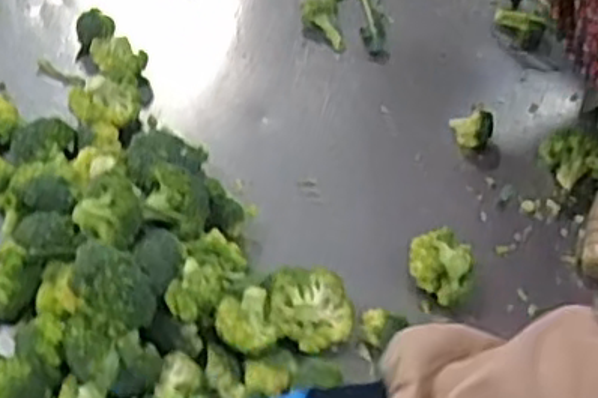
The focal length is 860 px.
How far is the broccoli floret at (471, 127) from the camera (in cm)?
79.6
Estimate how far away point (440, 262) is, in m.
0.676
